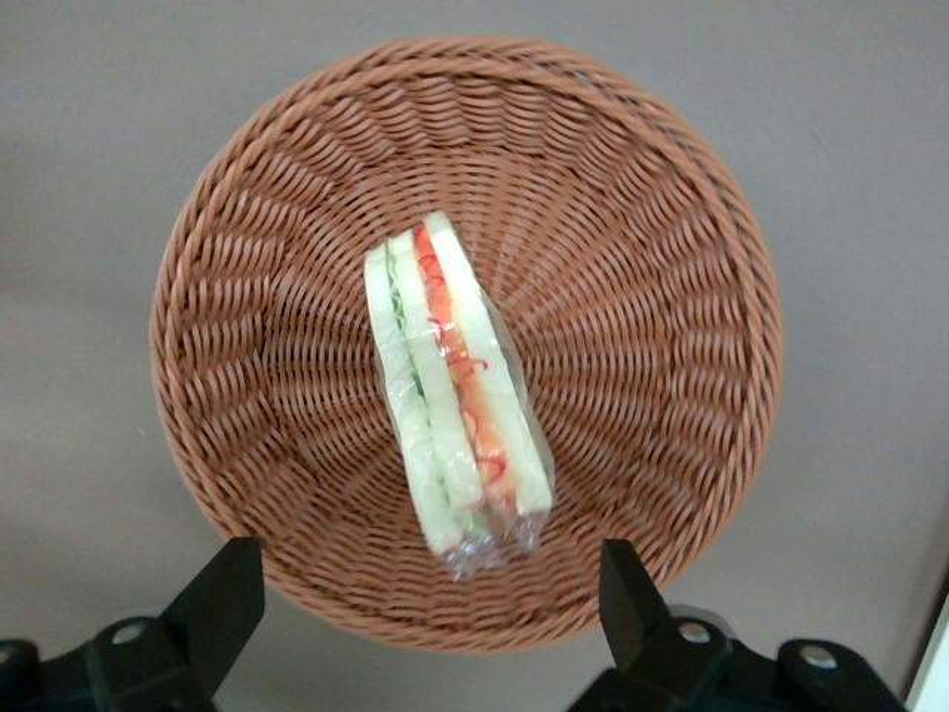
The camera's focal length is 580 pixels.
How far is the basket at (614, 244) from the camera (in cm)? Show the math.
True size ~ 28.8 cm
Edge pixels: (151, 344), (780, 344)
Apparent size = 780 - 151 = 629 px
Distance from the camera = focal length * true size / apparent size = 580 * 28.8 / 629 = 26.6 cm
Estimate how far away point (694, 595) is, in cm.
35.1
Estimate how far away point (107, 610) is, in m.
0.356
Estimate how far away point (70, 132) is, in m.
0.298
